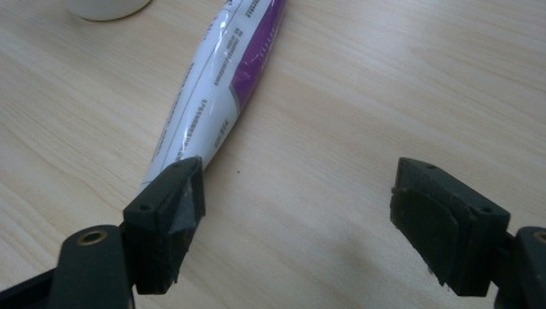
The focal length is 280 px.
What depth would a depth sensor at the camera report for the surface at column 379, row 174? Roughly is fine. -> 145 mm
Which of the surface at column 272, row 16 and the white-and-purple toothpaste tube at column 224, row 76 is the camera farther from? -> the surface at column 272, row 16
camera to the surface at column 325, row 264 distance pls
Roughly is fine. -> 124 mm
Estimate the extra distance from the camera to the surface at column 468, row 178 compared with the surface at column 416, row 271. Roughly is fine. -> 21 mm
What's the distance to the surface at column 206, row 251 from the camera position? Roughly is fine. -> 126 mm
